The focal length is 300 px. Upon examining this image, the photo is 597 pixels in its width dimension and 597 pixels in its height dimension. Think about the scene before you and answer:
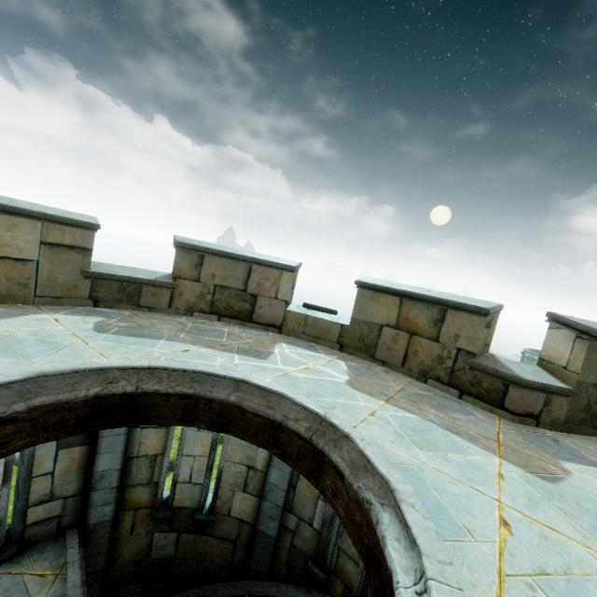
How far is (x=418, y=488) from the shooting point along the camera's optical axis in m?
2.27

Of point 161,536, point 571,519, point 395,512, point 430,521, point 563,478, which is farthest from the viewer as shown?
point 161,536

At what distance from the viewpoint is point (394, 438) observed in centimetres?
293

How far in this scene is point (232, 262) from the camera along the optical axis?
6.02m

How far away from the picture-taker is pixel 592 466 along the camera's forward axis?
3244mm

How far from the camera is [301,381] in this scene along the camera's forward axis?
387 cm

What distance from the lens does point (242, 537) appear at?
262 inches

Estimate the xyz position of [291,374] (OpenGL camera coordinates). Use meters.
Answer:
(-0.09, -1.03, -4.05)

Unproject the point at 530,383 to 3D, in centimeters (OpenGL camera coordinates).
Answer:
(303, -112, -391)

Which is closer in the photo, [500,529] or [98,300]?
[500,529]

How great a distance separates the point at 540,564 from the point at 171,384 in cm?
329

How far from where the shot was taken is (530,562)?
180 centimetres

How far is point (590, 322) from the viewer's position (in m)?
4.34

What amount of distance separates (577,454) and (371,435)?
8.67 ft

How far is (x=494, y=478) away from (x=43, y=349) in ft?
15.2

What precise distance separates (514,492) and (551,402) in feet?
7.33

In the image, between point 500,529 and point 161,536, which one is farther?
point 161,536

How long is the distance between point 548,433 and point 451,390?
121cm

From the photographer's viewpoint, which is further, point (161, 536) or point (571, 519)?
point (161, 536)

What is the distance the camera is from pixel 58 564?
5184mm

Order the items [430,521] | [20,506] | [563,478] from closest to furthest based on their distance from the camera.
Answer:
[430,521] → [563,478] → [20,506]

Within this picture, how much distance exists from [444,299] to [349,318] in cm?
200

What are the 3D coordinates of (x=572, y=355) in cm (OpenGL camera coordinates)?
(374, -78, -408)
